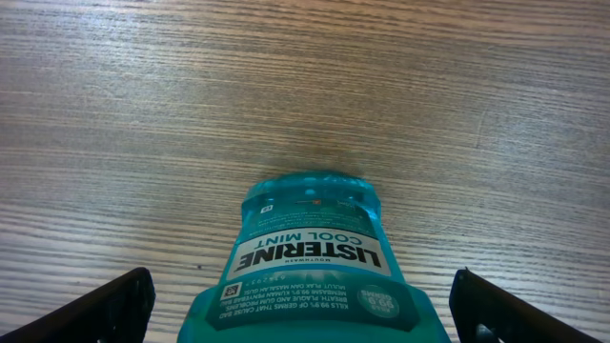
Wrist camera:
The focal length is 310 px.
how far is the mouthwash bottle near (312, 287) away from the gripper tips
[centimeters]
roughly 0.8 cm
